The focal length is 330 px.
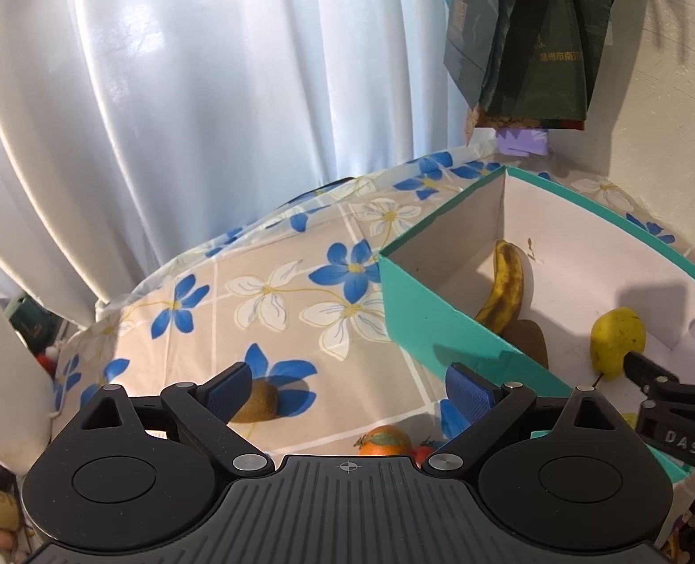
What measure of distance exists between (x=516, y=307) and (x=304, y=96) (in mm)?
427

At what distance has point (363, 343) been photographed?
1.080ft

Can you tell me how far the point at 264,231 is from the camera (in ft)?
1.580

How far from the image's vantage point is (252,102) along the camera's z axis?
1.428ft

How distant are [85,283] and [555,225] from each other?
70.6 cm

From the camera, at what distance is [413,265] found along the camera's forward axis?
0.301m

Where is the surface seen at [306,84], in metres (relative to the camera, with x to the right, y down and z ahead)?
(-0.064, -0.308, 0.452)

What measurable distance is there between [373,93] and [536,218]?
33.6cm

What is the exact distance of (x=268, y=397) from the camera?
0.903ft

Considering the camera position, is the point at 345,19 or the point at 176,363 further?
the point at 345,19

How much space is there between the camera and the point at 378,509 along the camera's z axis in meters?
0.046

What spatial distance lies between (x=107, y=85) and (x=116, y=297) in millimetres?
330

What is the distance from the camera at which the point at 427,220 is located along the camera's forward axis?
281 millimetres

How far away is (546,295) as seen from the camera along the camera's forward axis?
1.073 feet

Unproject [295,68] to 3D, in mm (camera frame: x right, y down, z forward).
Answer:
(-77, -321, 420)

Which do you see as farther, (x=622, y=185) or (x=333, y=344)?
(x=622, y=185)

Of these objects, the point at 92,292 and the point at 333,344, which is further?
the point at 92,292

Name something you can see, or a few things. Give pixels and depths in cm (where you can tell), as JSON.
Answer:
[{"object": "white curtain", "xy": [213, 126], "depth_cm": 42.9}, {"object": "tangerine", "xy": [384, 439], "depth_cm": 22.1}, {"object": "box", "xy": [418, 313], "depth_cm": 25.4}, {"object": "loose kiwi", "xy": [258, 399]}]
